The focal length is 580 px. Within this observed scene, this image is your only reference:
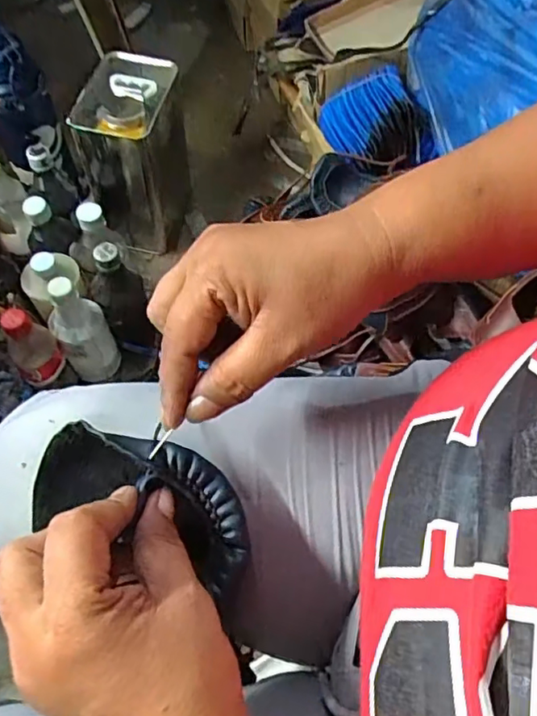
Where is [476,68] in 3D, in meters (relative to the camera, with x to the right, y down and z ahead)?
(0.230, -0.320, 0.642)

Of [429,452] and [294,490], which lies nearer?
[429,452]

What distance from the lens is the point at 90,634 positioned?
19.6cm

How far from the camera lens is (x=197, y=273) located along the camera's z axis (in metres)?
0.25

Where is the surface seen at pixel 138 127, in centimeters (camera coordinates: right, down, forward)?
(-16.5, -29.0, 74.1)

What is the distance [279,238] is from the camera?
0.25m

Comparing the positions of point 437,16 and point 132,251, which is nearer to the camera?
point 437,16

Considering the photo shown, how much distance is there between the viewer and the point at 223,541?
27.4 cm

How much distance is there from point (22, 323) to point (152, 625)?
1.709ft

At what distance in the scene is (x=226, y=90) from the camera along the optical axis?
1.16 meters

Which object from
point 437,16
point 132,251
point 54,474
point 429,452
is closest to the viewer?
point 429,452

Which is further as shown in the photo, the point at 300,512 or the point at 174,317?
the point at 300,512

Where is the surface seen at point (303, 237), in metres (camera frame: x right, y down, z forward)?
(0.015, -0.051, 0.246)

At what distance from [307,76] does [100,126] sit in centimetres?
35.6

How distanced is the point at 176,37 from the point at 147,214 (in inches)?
20.30

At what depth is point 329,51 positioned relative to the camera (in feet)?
3.00

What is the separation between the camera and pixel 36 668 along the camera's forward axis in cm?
19.6

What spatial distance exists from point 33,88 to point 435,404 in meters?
0.77

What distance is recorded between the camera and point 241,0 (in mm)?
1093

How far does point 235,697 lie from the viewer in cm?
21.3

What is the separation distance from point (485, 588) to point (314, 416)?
15.3cm

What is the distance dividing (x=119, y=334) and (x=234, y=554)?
22.72 inches

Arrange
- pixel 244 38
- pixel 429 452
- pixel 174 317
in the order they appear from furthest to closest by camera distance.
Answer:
pixel 244 38
pixel 174 317
pixel 429 452
